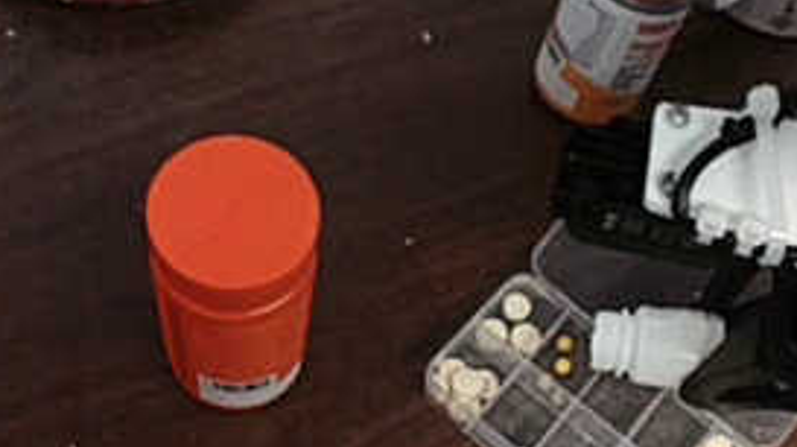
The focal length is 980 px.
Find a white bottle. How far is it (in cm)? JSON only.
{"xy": [649, 346], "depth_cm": 34.8}
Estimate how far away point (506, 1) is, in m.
0.50
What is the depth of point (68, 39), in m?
0.42
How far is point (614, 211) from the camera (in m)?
0.27
